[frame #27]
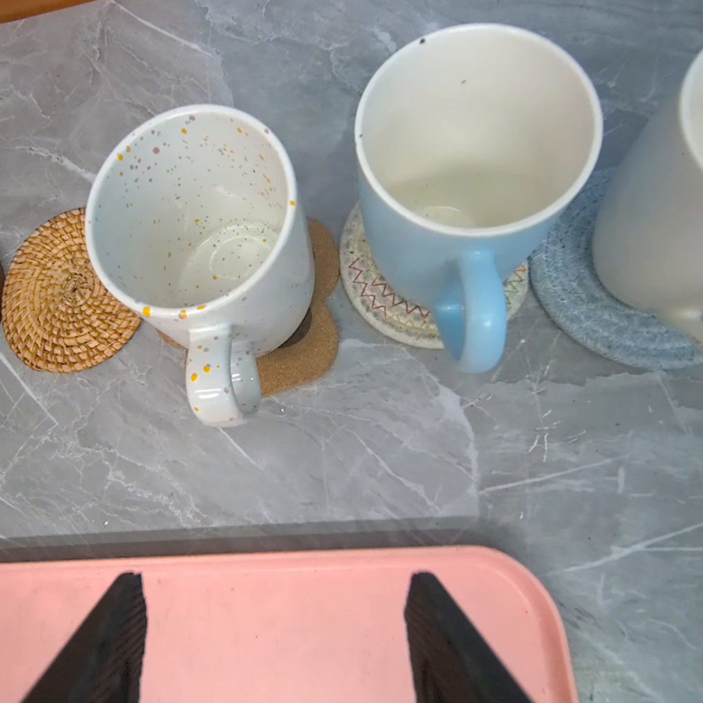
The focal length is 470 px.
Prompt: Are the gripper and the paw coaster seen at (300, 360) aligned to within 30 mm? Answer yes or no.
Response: no

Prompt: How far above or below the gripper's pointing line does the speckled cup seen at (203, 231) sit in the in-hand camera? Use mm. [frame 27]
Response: 13 mm up

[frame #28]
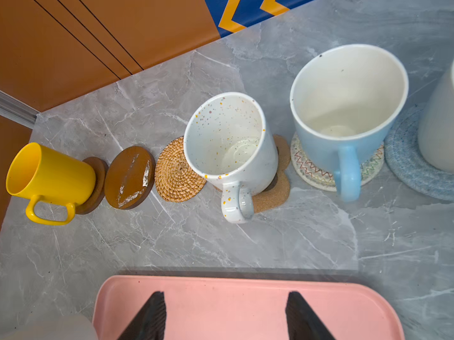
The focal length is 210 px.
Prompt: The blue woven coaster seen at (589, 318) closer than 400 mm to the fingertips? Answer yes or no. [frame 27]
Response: yes

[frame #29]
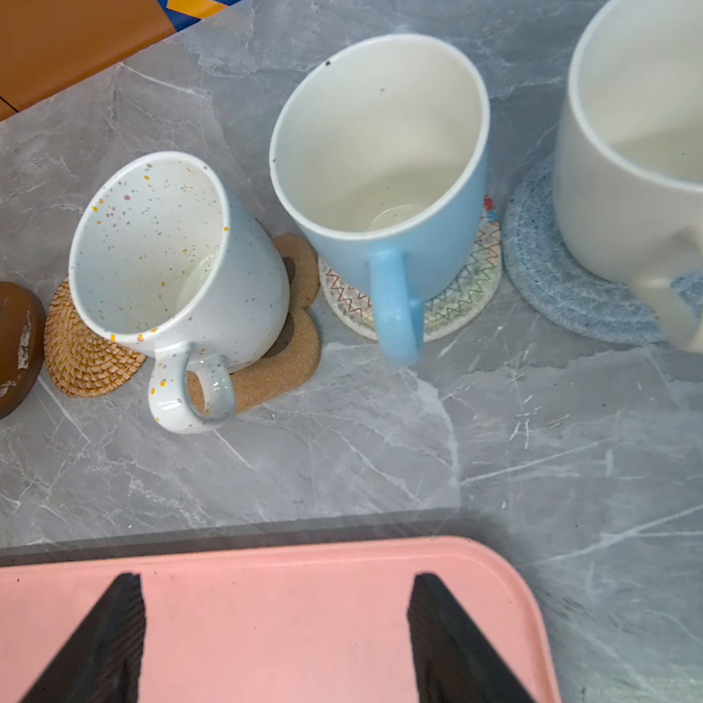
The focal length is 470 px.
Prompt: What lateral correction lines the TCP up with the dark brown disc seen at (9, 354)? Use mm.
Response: 207 mm left

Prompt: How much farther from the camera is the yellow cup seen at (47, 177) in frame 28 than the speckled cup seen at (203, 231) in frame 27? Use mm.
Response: 49 mm

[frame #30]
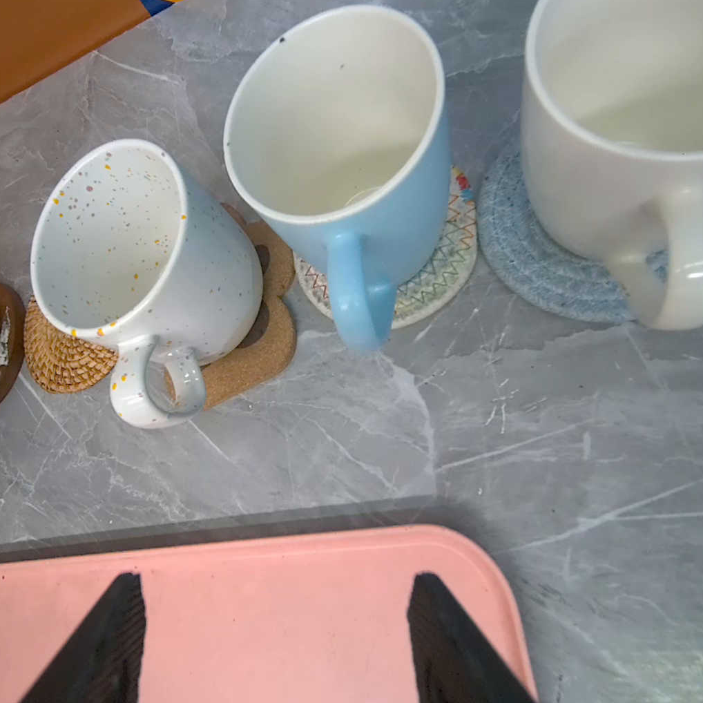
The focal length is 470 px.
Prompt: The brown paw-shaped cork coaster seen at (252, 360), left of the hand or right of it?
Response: left

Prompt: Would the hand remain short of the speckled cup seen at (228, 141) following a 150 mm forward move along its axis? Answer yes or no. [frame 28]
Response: yes

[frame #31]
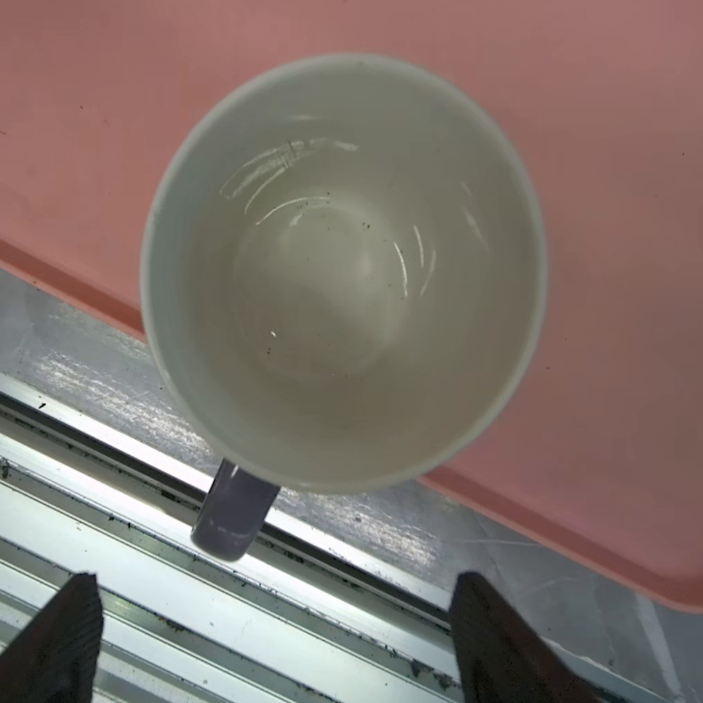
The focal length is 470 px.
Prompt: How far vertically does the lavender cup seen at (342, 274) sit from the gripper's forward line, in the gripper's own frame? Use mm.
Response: 26 mm up

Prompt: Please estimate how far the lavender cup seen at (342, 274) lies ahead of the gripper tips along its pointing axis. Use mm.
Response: roughly 106 mm

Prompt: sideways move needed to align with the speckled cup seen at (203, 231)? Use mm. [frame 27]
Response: 44 mm left

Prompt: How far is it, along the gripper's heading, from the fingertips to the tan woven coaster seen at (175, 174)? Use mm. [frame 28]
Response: roughly 252 mm

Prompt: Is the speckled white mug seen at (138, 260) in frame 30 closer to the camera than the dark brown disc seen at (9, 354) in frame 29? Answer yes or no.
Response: yes

